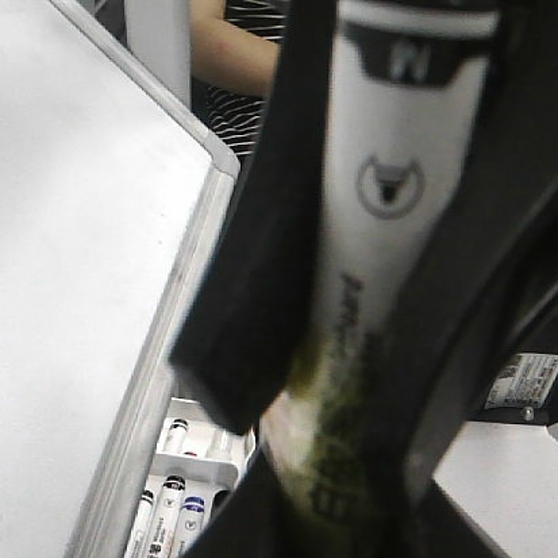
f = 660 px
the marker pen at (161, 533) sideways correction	Left: 0.10 m
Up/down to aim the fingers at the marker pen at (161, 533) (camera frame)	Down
